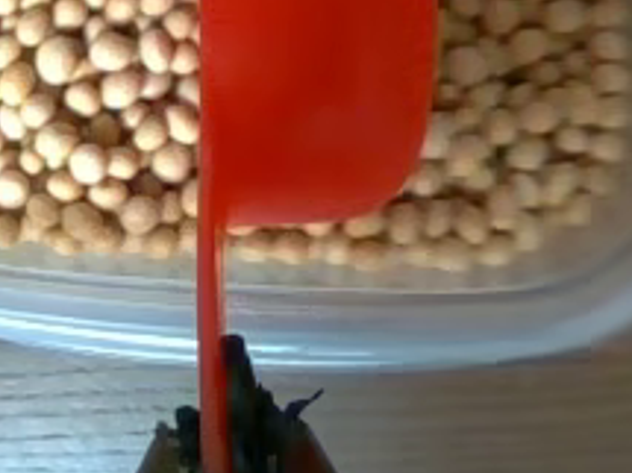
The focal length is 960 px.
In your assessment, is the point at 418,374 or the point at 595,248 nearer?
the point at 595,248

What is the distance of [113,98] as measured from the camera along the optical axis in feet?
0.524

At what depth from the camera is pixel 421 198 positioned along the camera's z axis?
17.1 cm

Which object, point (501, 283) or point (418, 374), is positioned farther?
point (418, 374)

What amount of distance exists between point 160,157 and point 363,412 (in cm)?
9.3

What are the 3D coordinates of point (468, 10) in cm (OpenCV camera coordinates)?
(2.7, -4.0, 17.0)

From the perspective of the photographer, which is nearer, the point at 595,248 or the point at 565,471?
the point at 595,248

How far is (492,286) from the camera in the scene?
0.164 metres

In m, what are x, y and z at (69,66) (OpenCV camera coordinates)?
(-0.042, -0.029, 0.158)

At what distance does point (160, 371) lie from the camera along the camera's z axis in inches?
8.85

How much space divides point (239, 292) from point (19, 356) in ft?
0.289

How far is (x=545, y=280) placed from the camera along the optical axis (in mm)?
162

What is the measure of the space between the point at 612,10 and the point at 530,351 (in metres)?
0.060

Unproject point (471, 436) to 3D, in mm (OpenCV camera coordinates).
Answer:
(35, 46, 230)

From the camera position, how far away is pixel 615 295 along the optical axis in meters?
0.157

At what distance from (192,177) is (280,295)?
0.025 m

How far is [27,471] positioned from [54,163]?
0.323 ft

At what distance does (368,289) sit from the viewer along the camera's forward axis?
6.38 inches

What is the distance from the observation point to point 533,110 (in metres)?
0.169

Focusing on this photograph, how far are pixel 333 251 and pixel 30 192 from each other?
53 mm

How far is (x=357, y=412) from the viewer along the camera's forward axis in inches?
8.97
